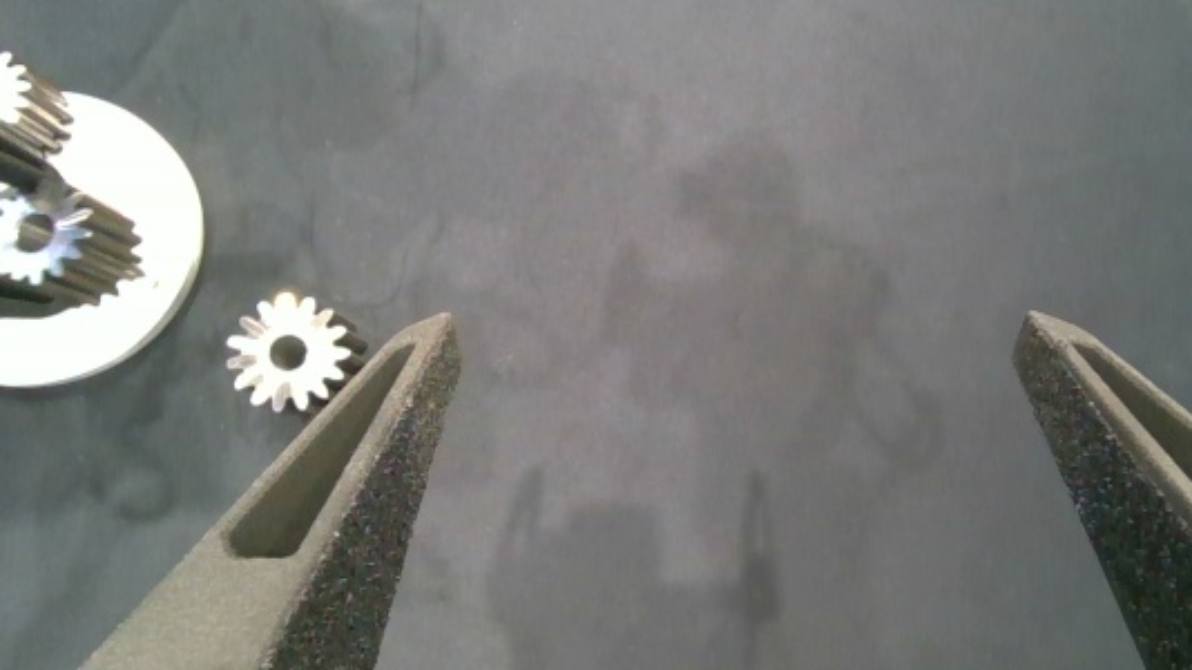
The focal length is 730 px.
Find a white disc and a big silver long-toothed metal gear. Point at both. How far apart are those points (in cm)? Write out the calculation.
White disc: at (18, 353), depth ≈ 31.9 cm
Big silver long-toothed metal gear: at (300, 347), depth ≈ 32.5 cm
Gap across the image ≈ 12.3 cm
Depth gap = 32.5 − 31.9 = 0.6 cm
Straight-line distance = √(gap across the image² + depth gap²) = √(12.3² + 0.6²) = 12.3 cm
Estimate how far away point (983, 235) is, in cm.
37.9
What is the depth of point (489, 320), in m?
0.349
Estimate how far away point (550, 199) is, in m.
0.362
